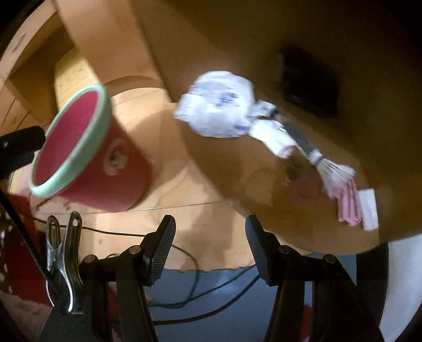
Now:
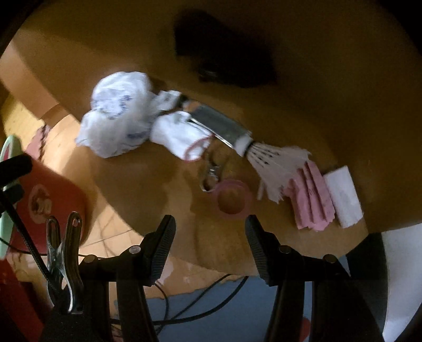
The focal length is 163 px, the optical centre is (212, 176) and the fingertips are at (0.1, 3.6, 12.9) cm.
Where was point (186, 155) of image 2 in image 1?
[279, 153]
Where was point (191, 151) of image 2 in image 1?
[283, 152]
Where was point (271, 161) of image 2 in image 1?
[333, 171]
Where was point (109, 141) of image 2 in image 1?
[218, 124]
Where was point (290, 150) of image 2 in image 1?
[344, 167]
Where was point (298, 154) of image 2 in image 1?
[348, 171]
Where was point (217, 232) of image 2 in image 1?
[291, 209]
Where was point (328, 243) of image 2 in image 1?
[353, 239]
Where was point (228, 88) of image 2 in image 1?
[304, 112]
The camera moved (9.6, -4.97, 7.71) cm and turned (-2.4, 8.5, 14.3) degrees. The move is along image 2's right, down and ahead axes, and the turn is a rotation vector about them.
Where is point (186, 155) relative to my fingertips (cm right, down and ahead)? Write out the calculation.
Match in image 1: (279, 153)
Lens distortion: too large to triangulate
Depth ≈ 21.0 cm
Right of the camera = (x - centre x) * depth / focal length = (186 - 212) * 21.0 / 163 = -3.3 cm
Down from the camera = (y - centre y) * depth / focal length = (155 - 176) * 21.0 / 163 = -2.7 cm
Offset = (right, down, depth) - fingertips = (-3.3, -2.7, 21.0) - (0.1, 3.6, 12.9) = (-3.4, -6.3, 8.1) cm
Would the fingertips close on that exact spot? no
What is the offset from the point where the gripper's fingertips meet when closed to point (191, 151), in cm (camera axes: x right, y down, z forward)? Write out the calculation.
Match in image 1: (283, 152)
Lens distortion: too large to triangulate
Depth ≈ 21.1 cm
Right of the camera = (x - centre x) * depth / focal length = (191 - 212) * 21.1 / 163 = -2.7 cm
Down from the camera = (y - centre y) * depth / focal length = (151 - 176) * 21.1 / 163 = -3.2 cm
Offset = (right, down, depth) - fingertips = (-2.7, -3.2, 21.1) - (0.1, 3.6, 12.9) = (-2.8, -6.8, 8.2) cm
Would the fingertips close on that exact spot? no
